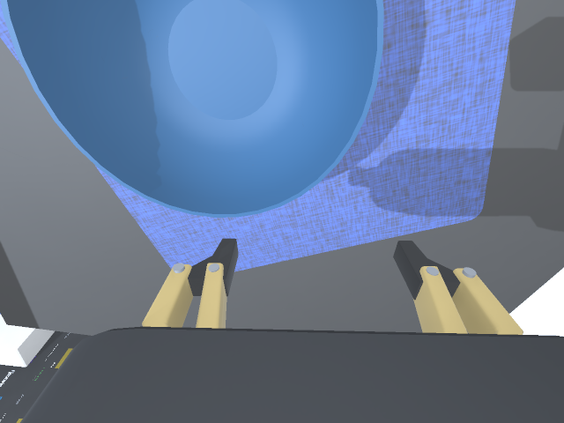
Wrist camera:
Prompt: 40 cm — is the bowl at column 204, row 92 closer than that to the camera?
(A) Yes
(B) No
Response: A

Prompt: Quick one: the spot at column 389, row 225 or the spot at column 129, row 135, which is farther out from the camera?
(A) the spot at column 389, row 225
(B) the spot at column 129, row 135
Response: A

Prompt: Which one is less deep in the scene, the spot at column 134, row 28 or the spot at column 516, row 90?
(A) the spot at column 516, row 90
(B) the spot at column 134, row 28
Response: B

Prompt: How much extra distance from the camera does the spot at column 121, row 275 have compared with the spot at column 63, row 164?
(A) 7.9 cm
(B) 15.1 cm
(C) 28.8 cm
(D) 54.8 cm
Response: A

